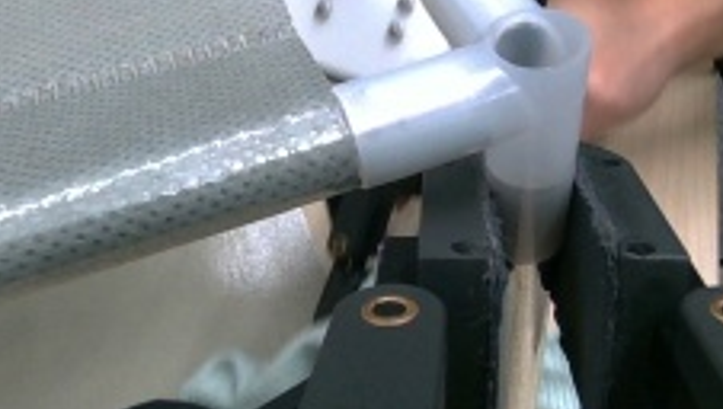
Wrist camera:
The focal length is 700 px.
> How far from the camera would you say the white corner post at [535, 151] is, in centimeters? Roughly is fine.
8 cm
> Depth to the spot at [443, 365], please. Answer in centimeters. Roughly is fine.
6 cm
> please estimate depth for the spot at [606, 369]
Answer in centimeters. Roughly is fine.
8 cm
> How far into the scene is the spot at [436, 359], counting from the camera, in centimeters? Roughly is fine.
7 cm
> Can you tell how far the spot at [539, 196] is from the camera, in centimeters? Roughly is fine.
9 cm
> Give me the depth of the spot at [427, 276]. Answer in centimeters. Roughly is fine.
8 cm
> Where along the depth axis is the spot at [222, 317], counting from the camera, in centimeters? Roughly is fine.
29 cm
